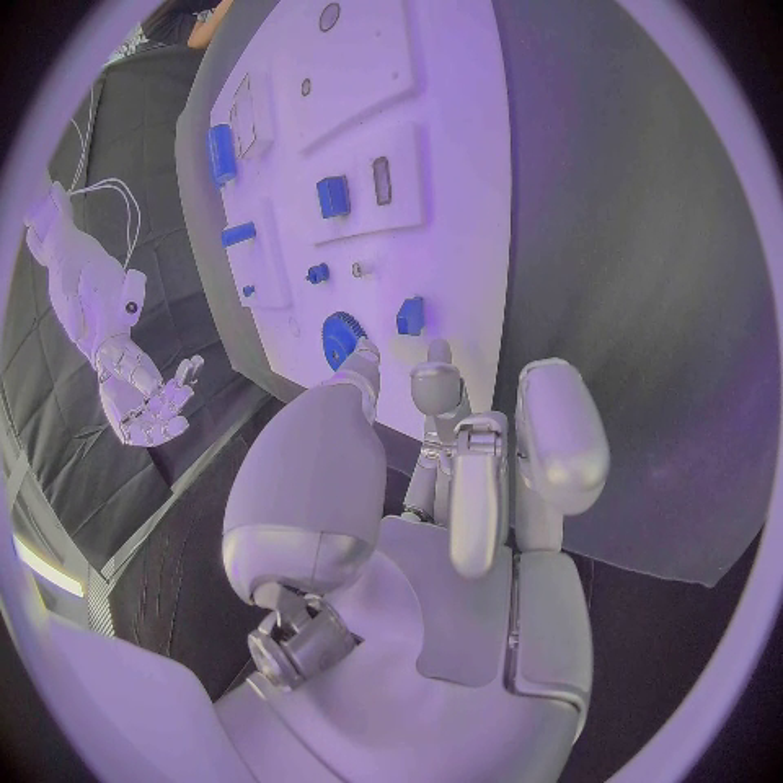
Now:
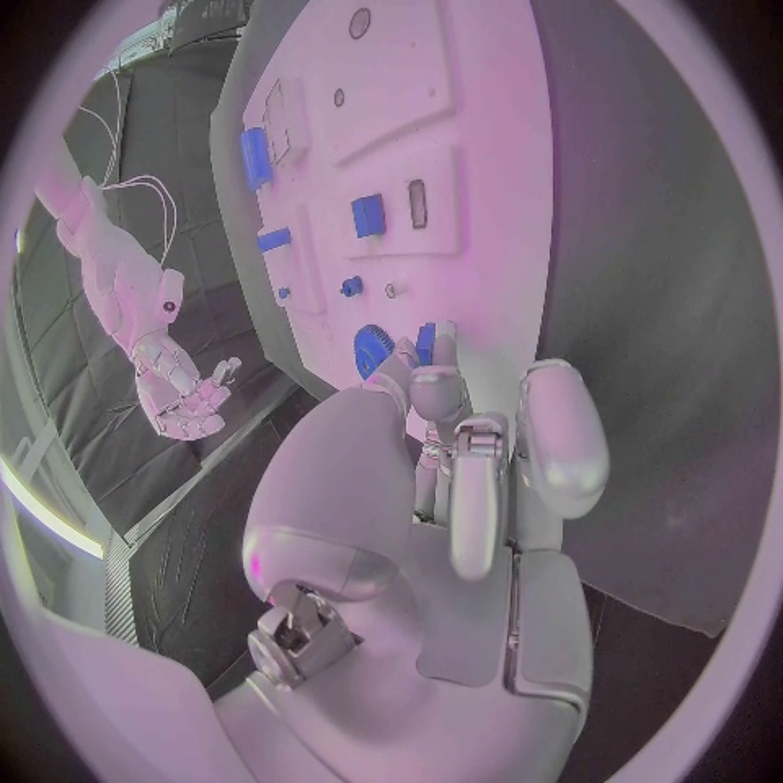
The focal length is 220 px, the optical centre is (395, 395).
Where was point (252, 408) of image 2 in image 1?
[220, 425]
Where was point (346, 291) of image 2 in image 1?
[312, 277]
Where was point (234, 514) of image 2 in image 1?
[209, 535]
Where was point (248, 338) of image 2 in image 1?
[214, 350]
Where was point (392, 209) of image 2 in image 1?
[356, 189]
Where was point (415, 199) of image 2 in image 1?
[379, 177]
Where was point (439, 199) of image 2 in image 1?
[403, 174]
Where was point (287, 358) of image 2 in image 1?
[254, 364]
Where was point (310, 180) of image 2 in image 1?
[276, 171]
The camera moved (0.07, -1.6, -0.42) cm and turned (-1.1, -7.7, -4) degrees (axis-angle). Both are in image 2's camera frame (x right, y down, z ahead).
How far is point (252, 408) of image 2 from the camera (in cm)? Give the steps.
In image 1: (220, 425)
Lens distortion: too large to triangulate
Estimated depth: about 117.1 cm
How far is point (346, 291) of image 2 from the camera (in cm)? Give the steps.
In image 1: (312, 277)
Lens distortion: too large to triangulate
Estimated depth: about 19.2 cm
